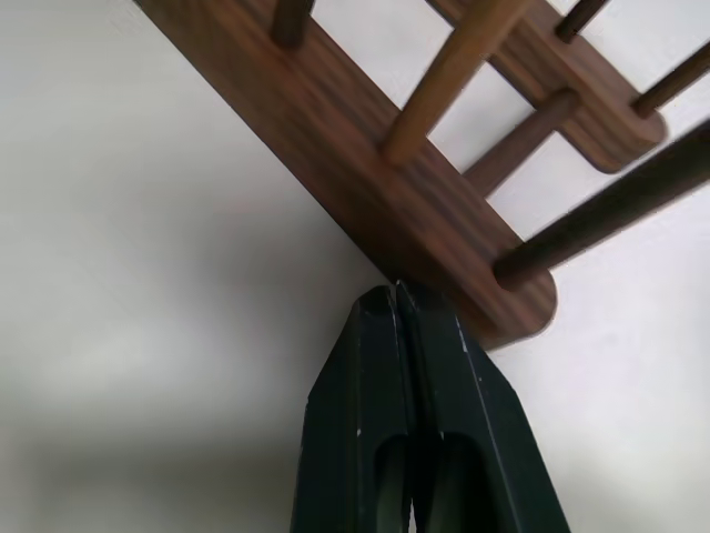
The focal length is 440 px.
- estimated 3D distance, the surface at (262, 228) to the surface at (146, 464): 56 millimetres
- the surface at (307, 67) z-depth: 104 millimetres
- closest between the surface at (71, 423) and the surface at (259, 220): the surface at (71, 423)
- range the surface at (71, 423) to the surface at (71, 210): 45 millimetres
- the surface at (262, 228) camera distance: 107 millimetres
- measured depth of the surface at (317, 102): 101 millimetres
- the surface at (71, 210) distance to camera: 95 millimetres
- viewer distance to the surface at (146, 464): 81 millimetres
